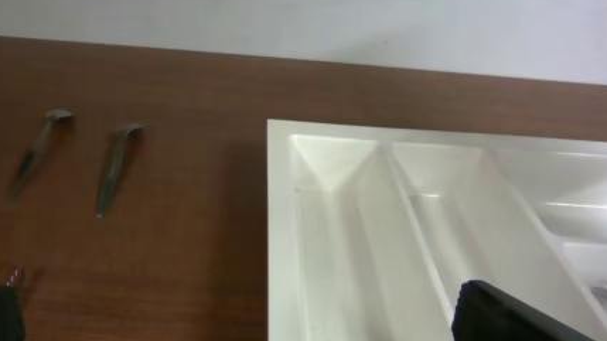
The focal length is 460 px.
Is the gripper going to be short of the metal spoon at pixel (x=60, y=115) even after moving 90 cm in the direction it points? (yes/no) no
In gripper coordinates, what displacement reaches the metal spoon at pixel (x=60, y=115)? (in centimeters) 18.3 cm left, then 10.1 cm down, then 35.4 cm forward
